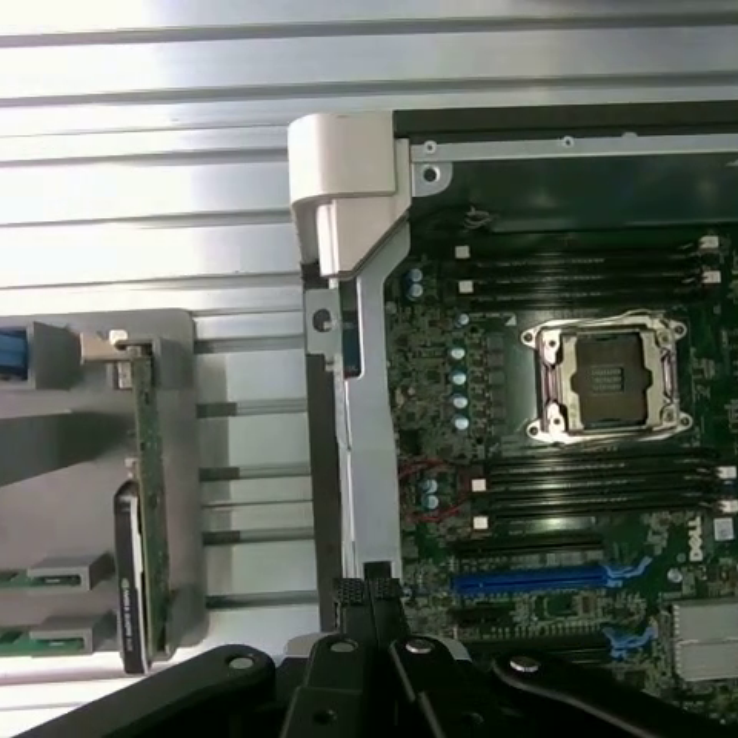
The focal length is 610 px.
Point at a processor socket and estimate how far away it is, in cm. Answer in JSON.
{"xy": [606, 368], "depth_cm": 36.2}
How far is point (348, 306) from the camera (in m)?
0.228
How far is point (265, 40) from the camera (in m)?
0.386
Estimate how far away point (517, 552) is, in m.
0.359
